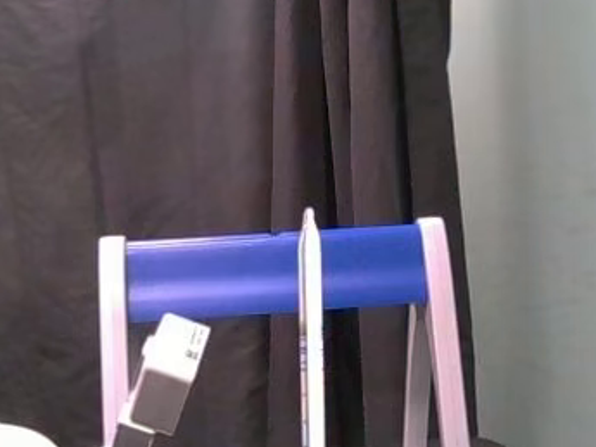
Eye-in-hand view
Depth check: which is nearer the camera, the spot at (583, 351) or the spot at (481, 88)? The spot at (583, 351).
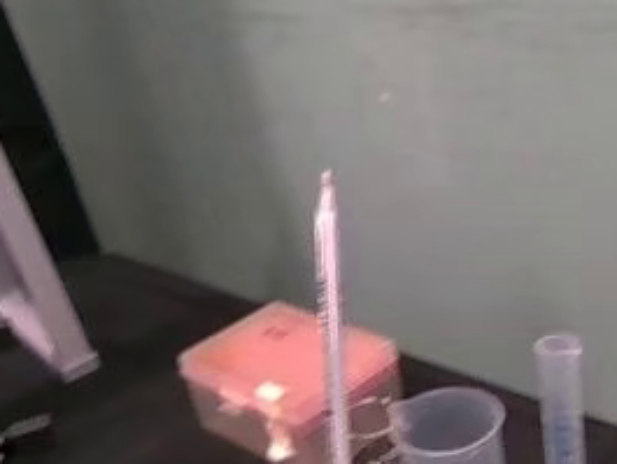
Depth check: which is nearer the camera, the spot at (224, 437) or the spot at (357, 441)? The spot at (357, 441).
